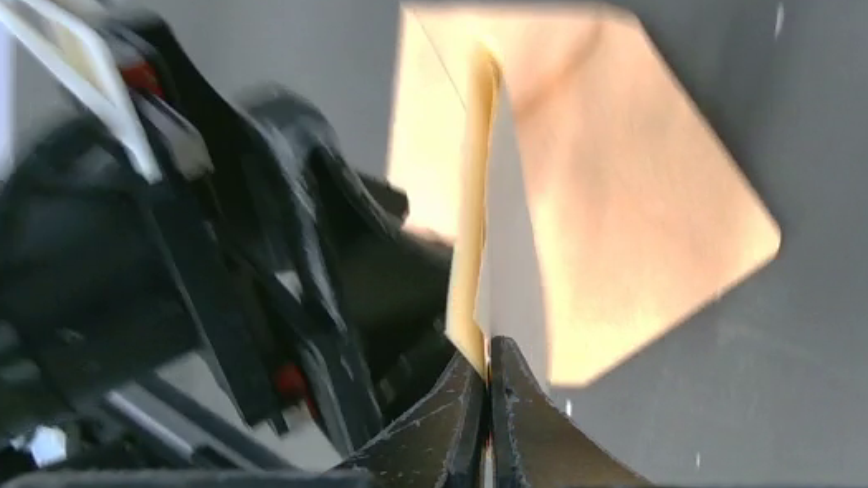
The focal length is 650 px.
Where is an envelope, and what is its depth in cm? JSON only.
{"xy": [650, 222], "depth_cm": 28.1}
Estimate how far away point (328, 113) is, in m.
0.370
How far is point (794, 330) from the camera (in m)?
0.256
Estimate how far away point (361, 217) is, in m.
0.145
